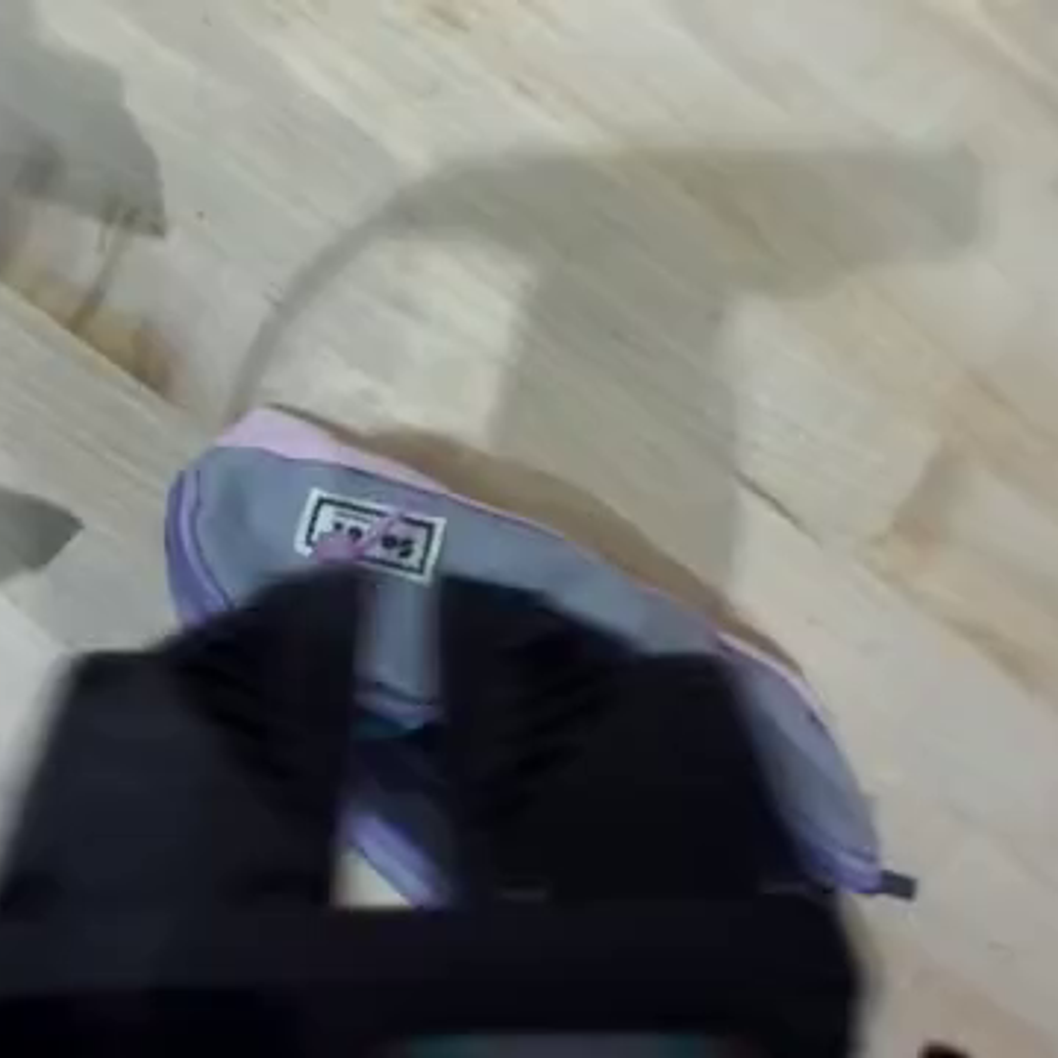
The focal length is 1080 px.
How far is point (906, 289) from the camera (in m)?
0.323
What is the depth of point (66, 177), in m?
0.337
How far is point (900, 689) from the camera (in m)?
0.349
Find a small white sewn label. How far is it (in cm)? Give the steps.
Pixel: (392, 539)
Edges: (300, 519), (440, 552)
Apparent span = √((440 - 300)² + (552 - 519)²) = 144 px
True span ≈ 4.0 cm
Depth = focal length × true span / apparent span = 1080 × 4.0 / 144 = 30.0 cm
